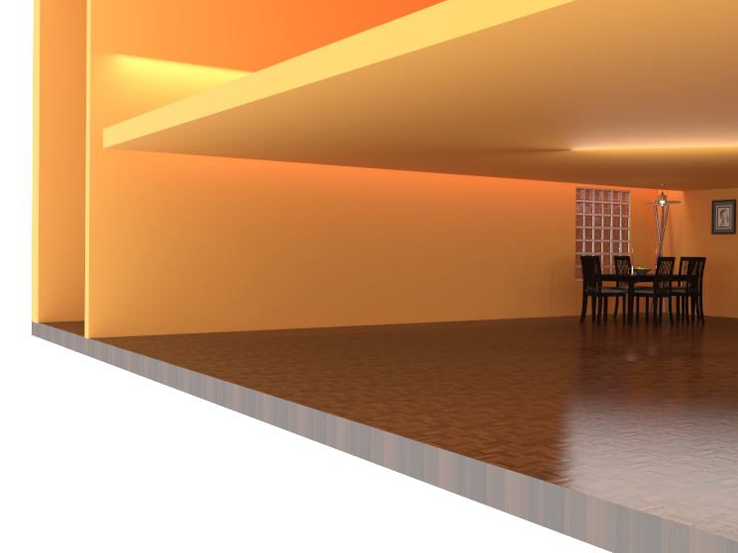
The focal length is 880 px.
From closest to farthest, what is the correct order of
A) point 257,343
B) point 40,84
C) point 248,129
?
point 248,129 < point 257,343 < point 40,84

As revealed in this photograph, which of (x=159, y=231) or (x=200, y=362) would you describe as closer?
(x=200, y=362)

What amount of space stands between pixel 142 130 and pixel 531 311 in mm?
5972

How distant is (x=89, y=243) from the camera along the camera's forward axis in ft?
26.9

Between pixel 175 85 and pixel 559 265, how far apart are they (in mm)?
5497

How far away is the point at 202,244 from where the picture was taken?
877cm

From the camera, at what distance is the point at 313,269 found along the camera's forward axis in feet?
31.0

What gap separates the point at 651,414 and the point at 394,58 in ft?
7.33

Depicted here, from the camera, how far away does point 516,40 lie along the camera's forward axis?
3616 millimetres

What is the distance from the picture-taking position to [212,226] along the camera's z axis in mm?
8826

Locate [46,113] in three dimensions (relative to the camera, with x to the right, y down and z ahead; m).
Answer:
(-3.59, -1.82, 9.87)

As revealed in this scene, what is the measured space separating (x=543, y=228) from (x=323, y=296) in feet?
11.0

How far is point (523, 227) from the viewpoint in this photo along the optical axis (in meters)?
11.1

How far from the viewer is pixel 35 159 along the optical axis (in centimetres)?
1000

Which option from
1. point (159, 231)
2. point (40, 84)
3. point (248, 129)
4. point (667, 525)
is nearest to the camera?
point (667, 525)

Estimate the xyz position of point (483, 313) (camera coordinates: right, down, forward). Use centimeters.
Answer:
(141, 45, 1077)

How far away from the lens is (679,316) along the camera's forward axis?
1084 cm

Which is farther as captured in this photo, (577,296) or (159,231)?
(577,296)

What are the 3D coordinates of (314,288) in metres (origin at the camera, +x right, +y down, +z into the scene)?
(-0.58, 0.13, 9.47)

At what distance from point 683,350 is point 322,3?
5.18 metres

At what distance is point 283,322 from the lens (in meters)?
9.29

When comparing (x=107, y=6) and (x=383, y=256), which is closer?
(x=107, y=6)

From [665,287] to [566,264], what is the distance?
128 centimetres
